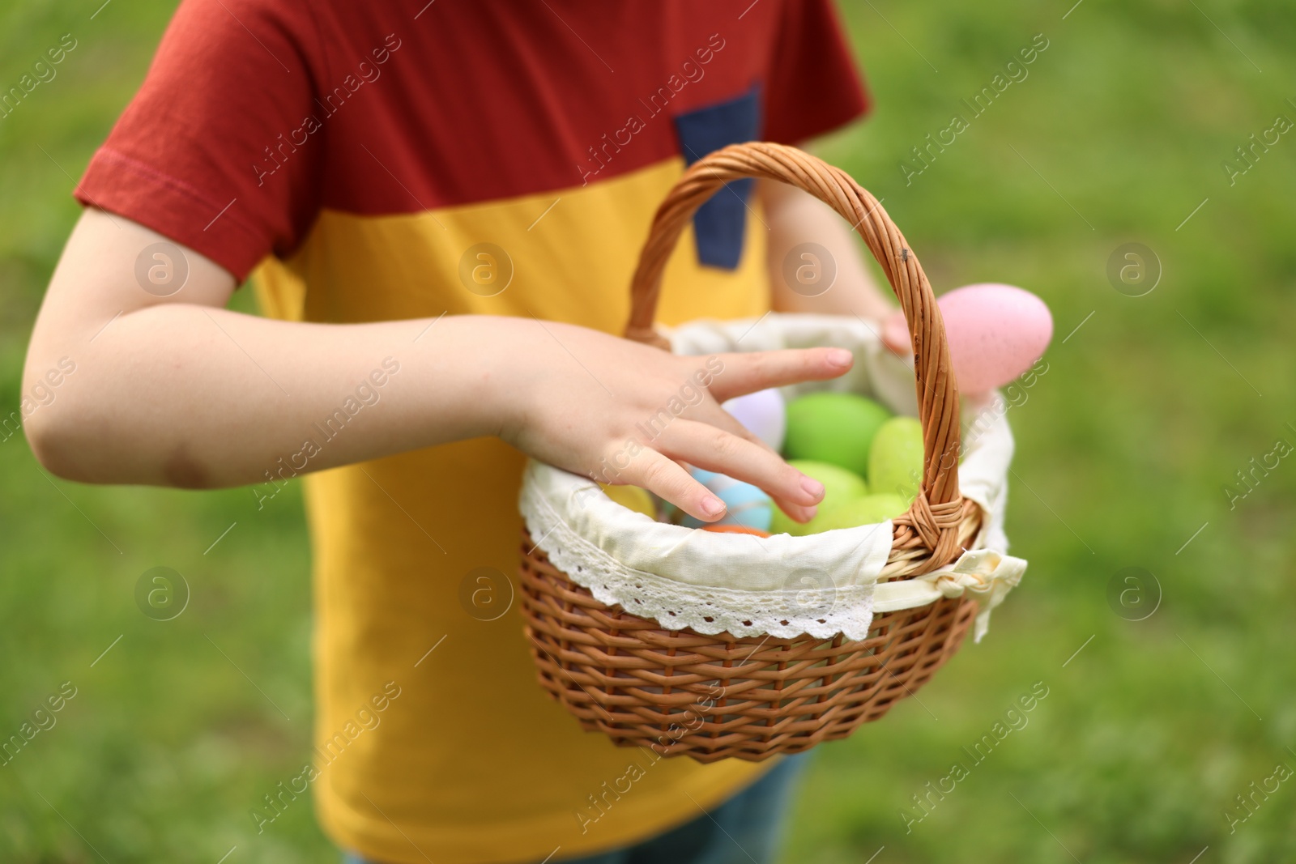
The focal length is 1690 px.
the pink egg seen at (x=986, y=333) longest visible dimension (metres):
0.069
the pink egg seen at (x=986, y=333) distance from lens (metres):
0.693
object width the pink egg seen at (x=986, y=333) (metres):
0.044
the wicker basket width, estimated (metres):
0.217
the basket handle depth (from camera) (metres):
0.609
